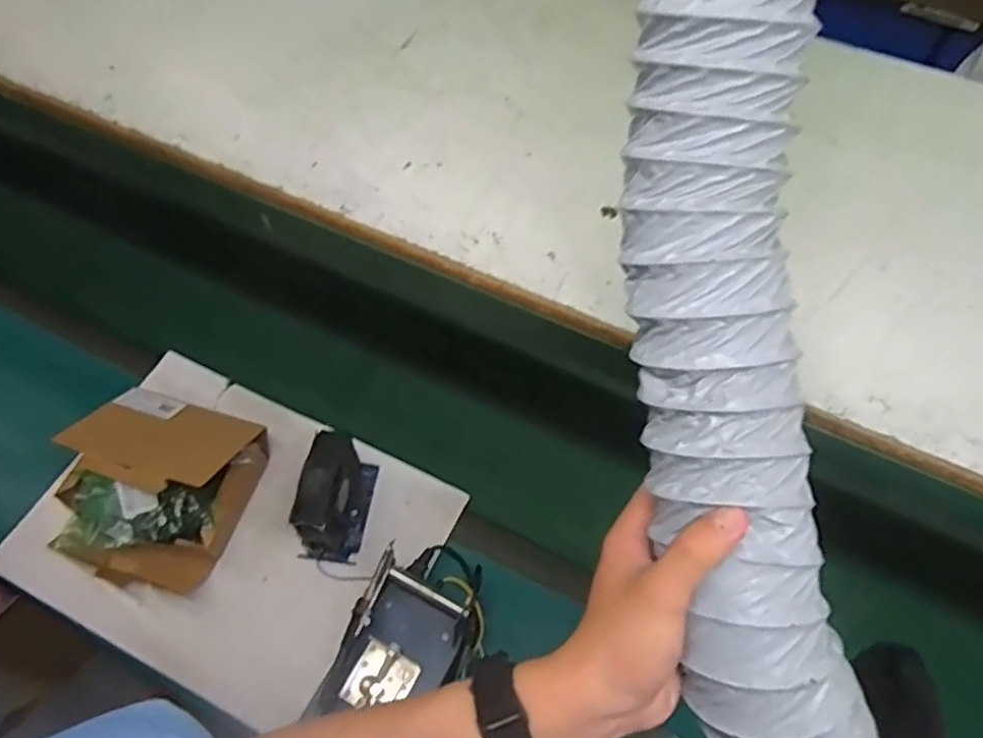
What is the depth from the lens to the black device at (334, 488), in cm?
83.7
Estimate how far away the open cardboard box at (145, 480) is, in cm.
83.6
